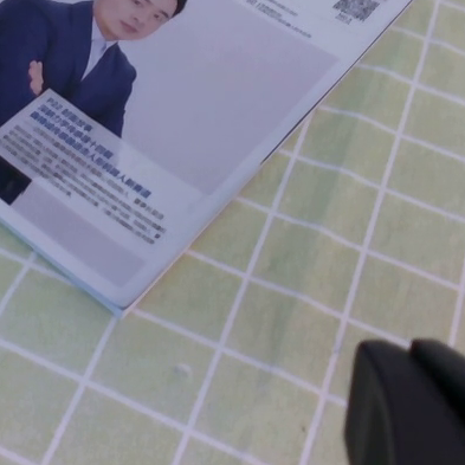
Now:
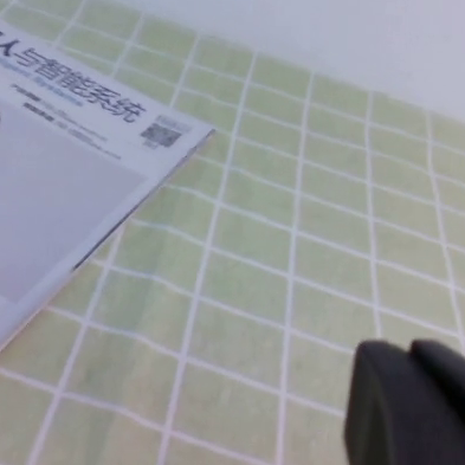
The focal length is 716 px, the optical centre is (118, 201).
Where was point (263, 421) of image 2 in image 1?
[439, 314]
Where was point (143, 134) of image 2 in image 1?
[337, 5]
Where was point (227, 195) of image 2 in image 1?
[425, 75]
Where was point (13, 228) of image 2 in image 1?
[205, 119]
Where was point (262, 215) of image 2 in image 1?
[460, 97]
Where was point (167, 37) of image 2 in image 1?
out of view
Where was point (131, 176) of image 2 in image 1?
[322, 56]
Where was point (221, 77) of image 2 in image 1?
out of view
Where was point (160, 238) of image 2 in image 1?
[348, 125]
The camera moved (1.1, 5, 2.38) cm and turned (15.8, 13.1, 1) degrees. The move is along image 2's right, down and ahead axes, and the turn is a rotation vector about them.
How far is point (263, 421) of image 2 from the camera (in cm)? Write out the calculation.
Match in image 1: (439, 314)
Lens distortion: small
Corrected for the turn = (439, 314) rotated by (-15.8, -13.1, -1) degrees = (278, 510)
Parallax in y = 510 - 421 = 89 px
Pixels from centre = 510 - 201 = 309 px
Depth = (focal length * move down - pixels from centre * move ahead) / parallax = (716 * 5 - 309 * 2.38) / 89 = (3580 - 735.42) / 89 = 2844.58 / 89 = 32.0 cm
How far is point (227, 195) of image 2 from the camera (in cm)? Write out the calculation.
Match in image 1: (425, 75)
Lens distortion: small
Corrected for the turn = (425, 75) rotated by (-15.8, -13.1, -1) degrees = (242, 273)
Parallax in y = 273 - 195 = 78 px
Pixels from centre = 273 - 201 = 72 px
Depth = (focal length * move down - pixels from centre * move ahead) / parallax = (716 * 5 - 72 * 2.38) / 78 = (3580 - 171.36) / 78 = 3408.64 / 78 = 43.7 cm
